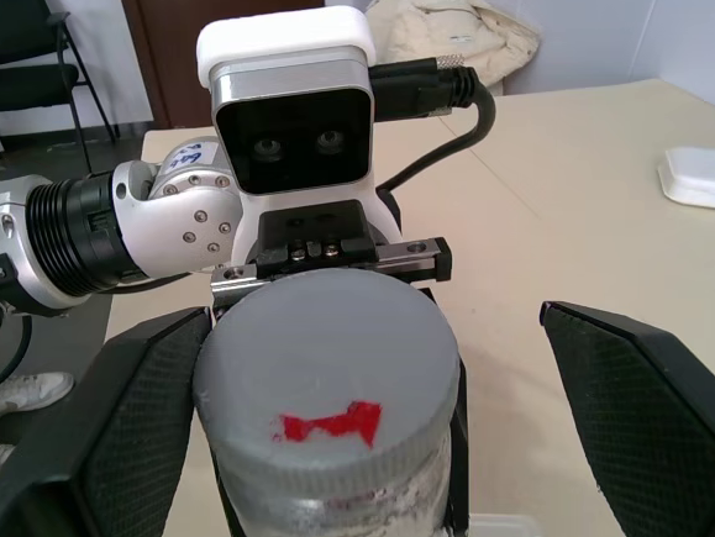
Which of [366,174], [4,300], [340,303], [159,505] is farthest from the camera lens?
[4,300]

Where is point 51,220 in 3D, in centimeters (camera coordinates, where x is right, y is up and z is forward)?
(-14.1, 2.2, 21.9)

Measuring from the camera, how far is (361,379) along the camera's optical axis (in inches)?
3.22

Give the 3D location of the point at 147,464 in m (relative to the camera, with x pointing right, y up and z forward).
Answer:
(-0.030, -0.028, 0.067)

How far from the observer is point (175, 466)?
77 mm

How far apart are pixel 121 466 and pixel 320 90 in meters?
0.094

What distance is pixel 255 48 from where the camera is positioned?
0.123 meters

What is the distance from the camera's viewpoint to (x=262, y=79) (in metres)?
0.121

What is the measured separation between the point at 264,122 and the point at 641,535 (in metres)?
0.115

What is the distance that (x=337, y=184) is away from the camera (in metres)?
0.158

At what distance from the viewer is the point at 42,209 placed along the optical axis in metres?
0.220

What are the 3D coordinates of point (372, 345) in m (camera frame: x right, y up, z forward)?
(0.003, -0.014, 0.088)

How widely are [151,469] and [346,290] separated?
4.9 cm

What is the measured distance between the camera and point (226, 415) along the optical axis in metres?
0.079

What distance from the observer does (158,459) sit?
2.77 inches

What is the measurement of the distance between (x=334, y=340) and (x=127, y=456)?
0.039m

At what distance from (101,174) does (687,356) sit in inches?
9.41

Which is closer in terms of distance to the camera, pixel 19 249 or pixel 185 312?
pixel 185 312

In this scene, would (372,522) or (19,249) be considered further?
(19,249)

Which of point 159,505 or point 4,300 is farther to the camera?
point 4,300

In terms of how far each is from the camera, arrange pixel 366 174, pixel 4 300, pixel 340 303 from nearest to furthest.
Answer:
pixel 340 303 < pixel 366 174 < pixel 4 300

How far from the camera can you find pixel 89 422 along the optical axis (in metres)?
0.059

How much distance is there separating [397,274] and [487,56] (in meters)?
1.180
